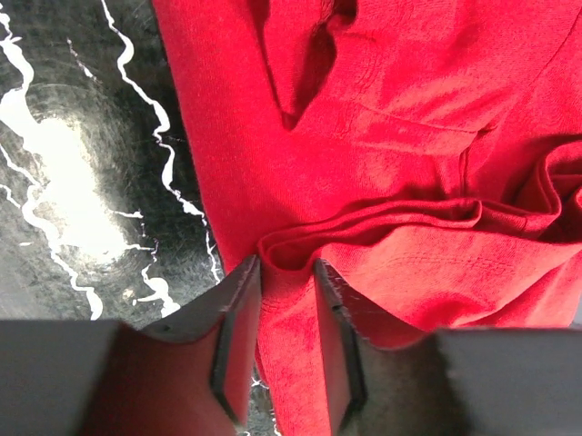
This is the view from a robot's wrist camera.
Query: What distance is the spot at <230, 133> from the camera at, in cm?
Result: It's roughly 12.3 cm from the lens.
Query: Relative to the camera, is the spot at <512, 112> farther off than the spot at <30, 55>?
Result: Yep
Query: what is distance of the spot at <556, 129> to the camera
In cm, please.
Result: Its depth is about 17.4 cm.
Query: Say the depth of the spot at <4, 98>. In cm, please.
Result: 10.4 cm.
Query: Between the spot at <316, 133> and the spot at <556, 129>, how far is it, in cm?
Result: Close to 13.0 cm.
